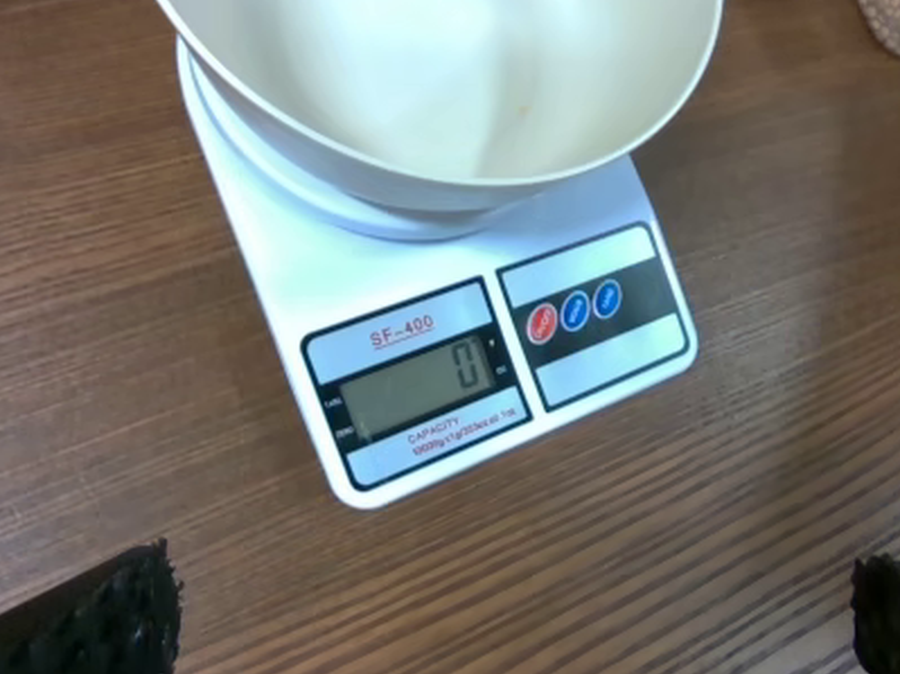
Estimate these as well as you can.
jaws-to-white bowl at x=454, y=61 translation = Left by 28 millimetres; up by 44 millimetres; forward by 206 millimetres.
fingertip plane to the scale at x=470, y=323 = 165 millimetres.
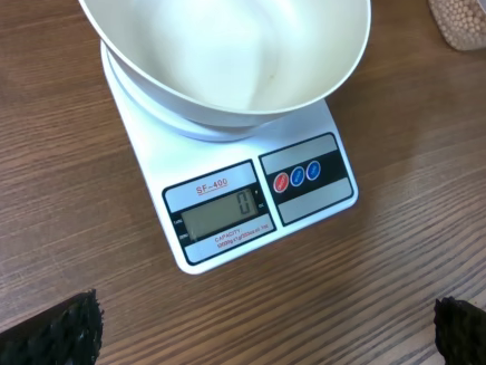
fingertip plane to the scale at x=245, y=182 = 165 millimetres.
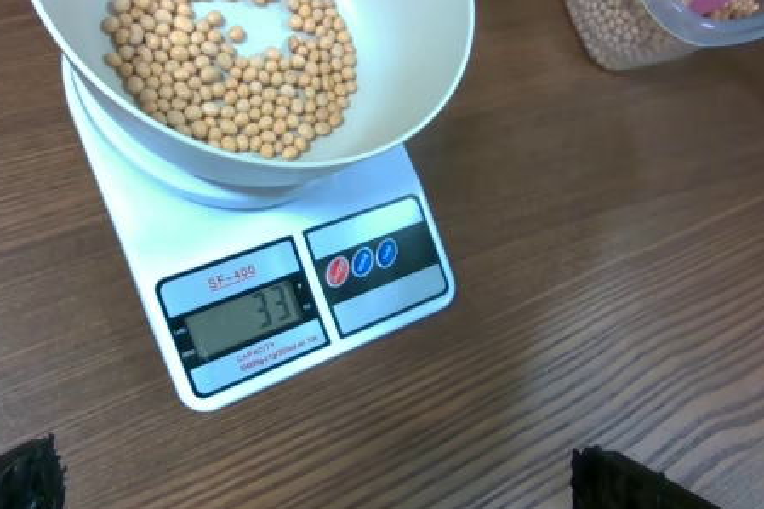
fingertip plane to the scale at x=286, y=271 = 166 millimetres.
